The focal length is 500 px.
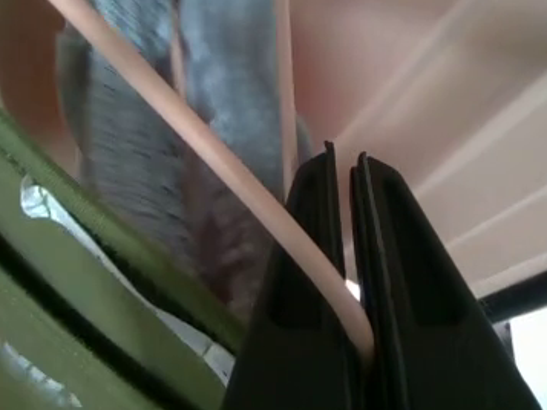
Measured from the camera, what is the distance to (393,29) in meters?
0.55

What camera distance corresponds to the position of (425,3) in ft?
1.68

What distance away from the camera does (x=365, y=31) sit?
55.7 cm

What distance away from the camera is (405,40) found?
0.56 meters

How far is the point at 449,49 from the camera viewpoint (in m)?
0.57

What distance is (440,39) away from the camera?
0.56 meters

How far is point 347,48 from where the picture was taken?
1.915 ft

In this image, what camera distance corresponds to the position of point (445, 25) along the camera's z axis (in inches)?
21.13

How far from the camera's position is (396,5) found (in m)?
0.52
